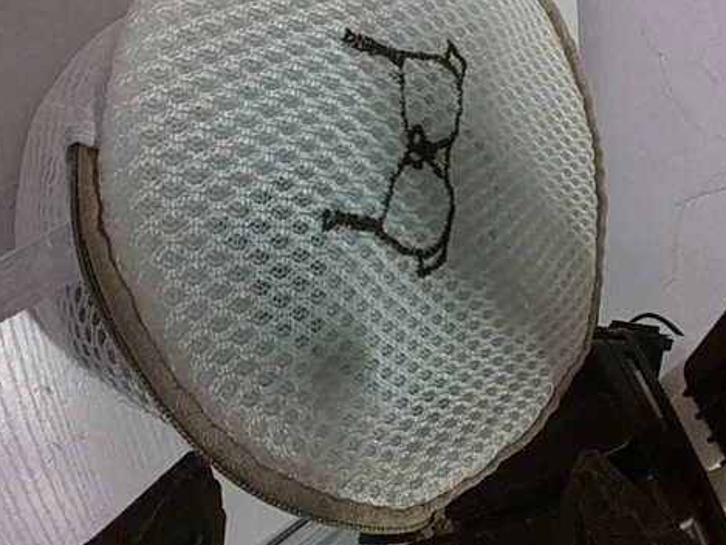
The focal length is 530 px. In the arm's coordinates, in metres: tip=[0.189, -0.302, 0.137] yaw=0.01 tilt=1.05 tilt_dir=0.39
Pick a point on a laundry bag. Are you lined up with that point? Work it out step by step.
Laundry bag: pixel (333, 253)
Going straight down, the gripper lands at: (375, 479)
Error right in the picture ~ 0.000 m
Error up in the picture ~ 0.045 m
Picture right, in the arm's axes = (cos(yaw), sin(yaw)) = (cos(0.01), sin(0.01)) = (1.000, 0.010)
Picture up, in the arm's axes = (-sin(yaw), cos(yaw)) = (-0.010, 1.000)
Move = error right * picture right + error up * picture up = 0.000 * (1.000, 0.010) + 0.045 * (-0.010, 1.000) = (0.000, 0.045) m
Target = tip + move = (0.189, -0.302) + (0.000, 0.045) = (0.189, -0.257) m
Length of the move = sqrt(0.000**2 + 0.045**2) = 0.045 m
Lined up (within 0.02 m)? 0.045 >= 0.02, so no
